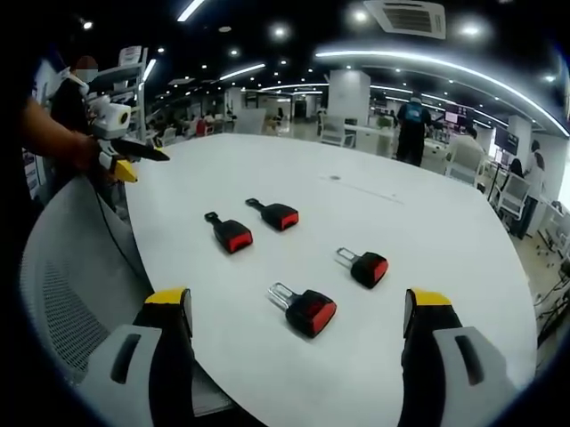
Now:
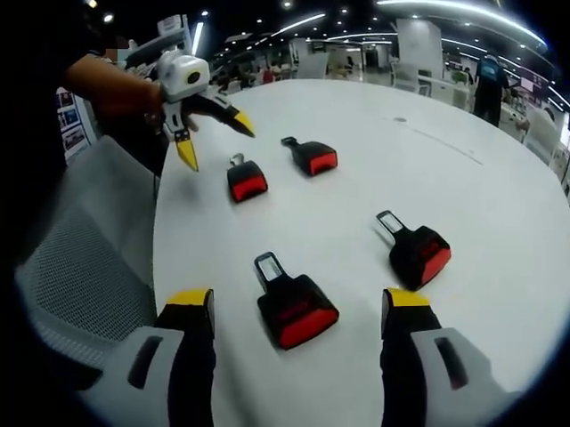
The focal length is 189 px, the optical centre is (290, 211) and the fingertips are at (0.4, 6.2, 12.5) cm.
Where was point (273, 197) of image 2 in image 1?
[257, 247]
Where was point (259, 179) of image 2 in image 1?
[247, 234]
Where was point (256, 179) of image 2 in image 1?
[244, 234]
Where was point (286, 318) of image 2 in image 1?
[310, 313]
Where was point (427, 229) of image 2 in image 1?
[370, 253]
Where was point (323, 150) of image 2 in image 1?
[288, 211]
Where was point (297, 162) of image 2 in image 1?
[265, 220]
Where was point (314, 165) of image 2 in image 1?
[284, 222]
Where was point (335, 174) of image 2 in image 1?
[297, 228]
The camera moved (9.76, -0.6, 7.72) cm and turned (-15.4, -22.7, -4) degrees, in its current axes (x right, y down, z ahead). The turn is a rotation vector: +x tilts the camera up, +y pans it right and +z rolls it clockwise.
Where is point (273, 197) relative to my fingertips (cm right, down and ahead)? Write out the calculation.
Same point in image 1: (257, 247)
Lens distortion: small
Without the rotation = (257, 247) rotated by (15.4, 22.7, 4) degrees = (333, 195)
Disparity in x = 333 - 273 = 60 px
Pixels from centre = 333 - 290 = 43 px
Depth = (focal length * move right - pixels from centre * move ahead) / disparity = (189 * 9.76 - 43 * 7.72) / 60 = (1844.64 - 331.96) / 60 = 1512.68 / 60 = 25.2 cm
Right of the camera = (x - centre x) * depth / focal length = (273 - 290) * 25.2 / 189 = -2.3 cm
Down from the camera = (y - centre y) * depth / focal length = (197 - 211) * 25.2 / 189 = -1.9 cm
From the fingertips = (right, down, depth) - fingertips = (-2.3, -1.9, 25.2) - (0.4, 6.2, 12.5) = (-2.7, -8.1, 12.7) cm
Between the fingers? no
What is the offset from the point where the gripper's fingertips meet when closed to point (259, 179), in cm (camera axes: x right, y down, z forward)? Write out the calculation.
Same point in image 1: (247, 234)
Lens distortion: small
Without the rotation = (247, 234) rotated by (15.4, 22.7, 4) degrees = (324, 182)
Disparity in x = 324 - 259 = 65 px
Pixels from centre = 324 - 290 = 34 px
Depth = (focal length * move right - pixels from centre * move ahead) / disparity = (189 * 9.76 - 34 * 7.72) / 65 = (1844.64 - 262.48) / 65 = 1582.16 / 65 = 24.3 cm
Right of the camera = (x - centre x) * depth / focal length = (259 - 290) * 24.3 / 189 = -4.0 cm
Down from the camera = (y - centre y) * depth / focal length = (179 - 211) * 24.3 / 189 = -4.1 cm
From the fingertips = (right, down, depth) - fingertips = (-4.0, -4.1, 24.3) - (0.4, 6.2, 12.5) = (-4.4, -10.3, 11.8) cm
Between the fingers? no
